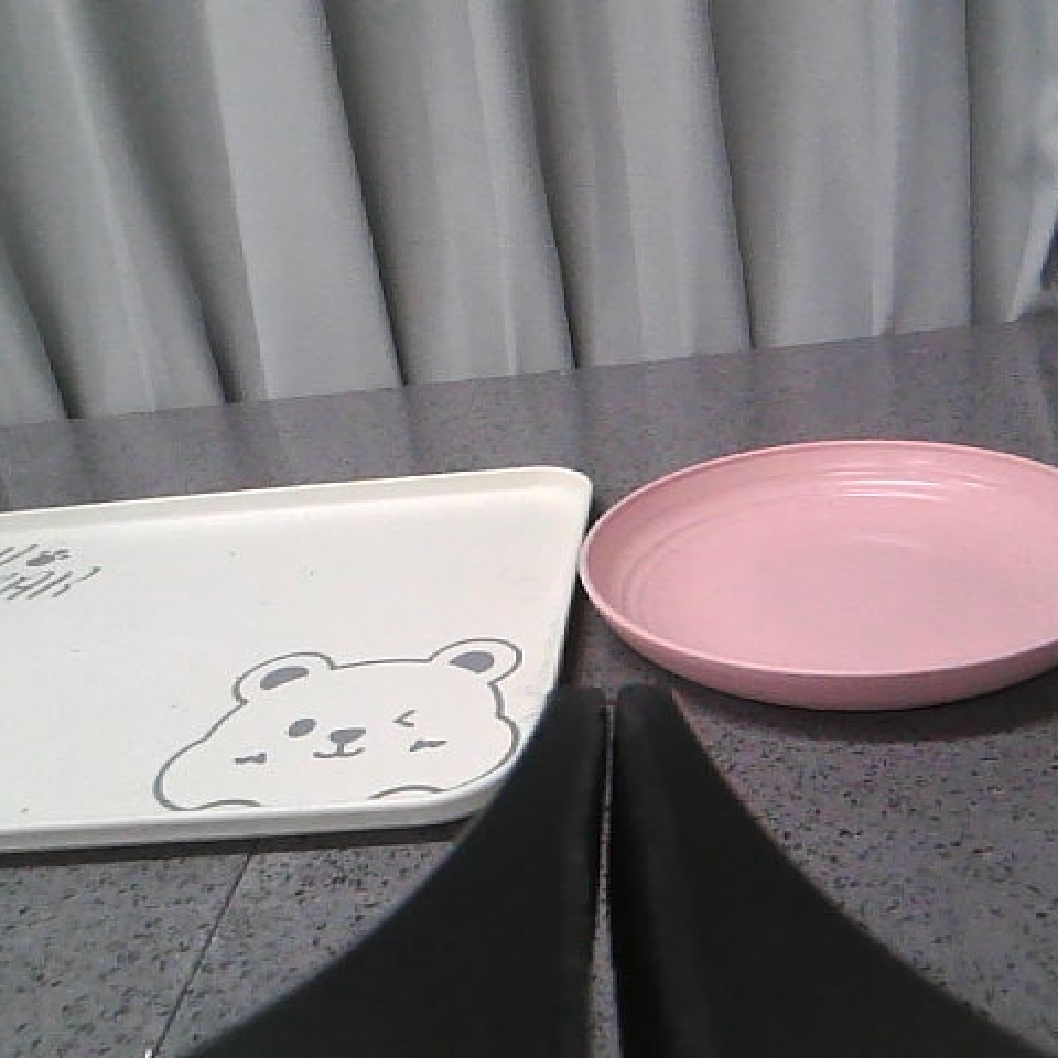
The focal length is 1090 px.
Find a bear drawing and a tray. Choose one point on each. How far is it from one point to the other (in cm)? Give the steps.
Bear drawing: at (316, 732), depth ≈ 36.4 cm
Tray: at (300, 660), depth ≈ 41.3 cm
Offset across the image ≈ 2.6 cm
Depth offset = 41.3 − 36.4 = 4.9 cm
Total distance = √(offset across the image² + depth offset²) = √(2.6² + 4.9²) = 5.5 cm
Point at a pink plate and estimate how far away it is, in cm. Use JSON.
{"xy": [829, 574], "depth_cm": 42.3}
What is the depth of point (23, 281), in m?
0.79
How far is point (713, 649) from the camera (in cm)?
37.8
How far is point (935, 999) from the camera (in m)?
0.07
